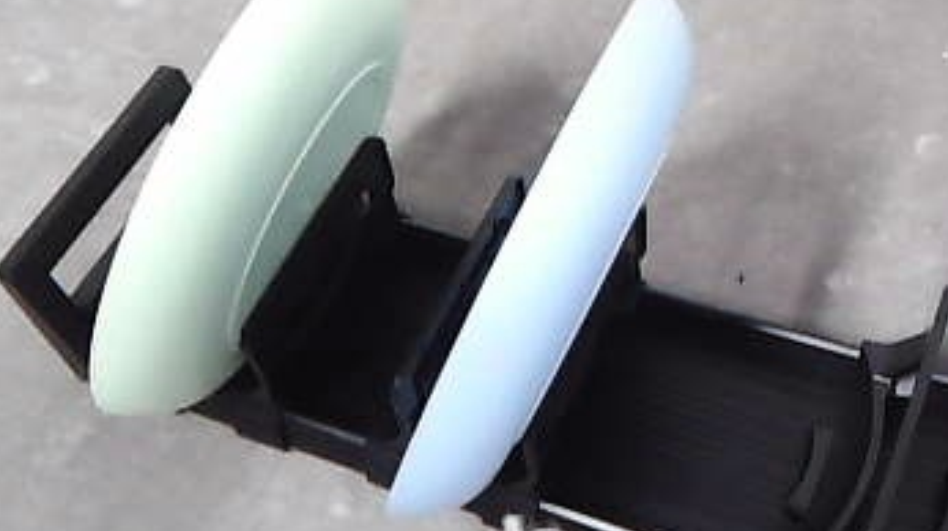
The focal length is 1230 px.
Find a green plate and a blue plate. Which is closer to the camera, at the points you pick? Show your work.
Green plate: pixel (245, 165), depth ≈ 37.3 cm
Blue plate: pixel (546, 288), depth ≈ 31.5 cm
Compare the depths: 31.5 < 37.3
Closer to the camera: blue plate
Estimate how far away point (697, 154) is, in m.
0.56
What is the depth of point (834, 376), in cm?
47.0
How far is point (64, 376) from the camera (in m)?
0.53
